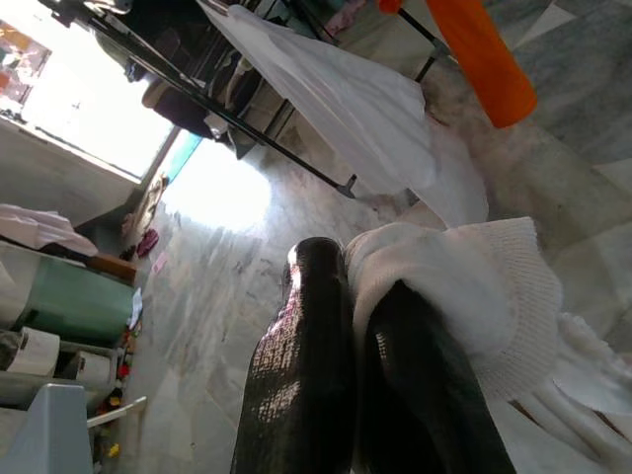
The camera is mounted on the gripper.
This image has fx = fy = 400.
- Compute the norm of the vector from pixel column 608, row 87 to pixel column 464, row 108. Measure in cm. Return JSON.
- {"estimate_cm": 32.7}
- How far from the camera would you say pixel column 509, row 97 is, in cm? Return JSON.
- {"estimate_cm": 78.5}
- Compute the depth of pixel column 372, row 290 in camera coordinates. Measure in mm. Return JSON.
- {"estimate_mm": 67}
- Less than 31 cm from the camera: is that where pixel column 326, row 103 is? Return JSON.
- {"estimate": false}
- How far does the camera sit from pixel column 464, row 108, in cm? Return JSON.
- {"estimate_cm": 109.3}
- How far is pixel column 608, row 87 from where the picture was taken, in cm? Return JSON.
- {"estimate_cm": 86.2}
